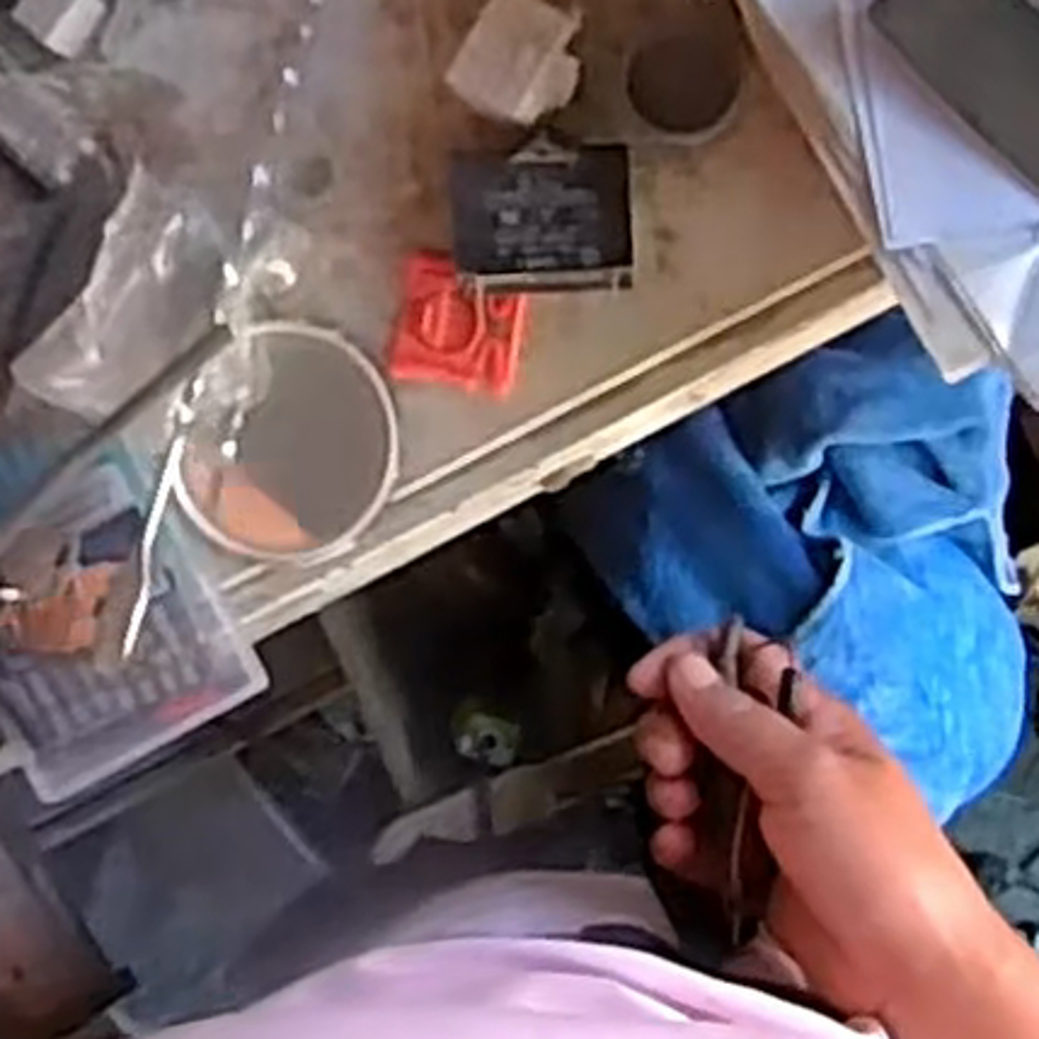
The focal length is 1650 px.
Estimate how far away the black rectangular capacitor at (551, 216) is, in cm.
44.0
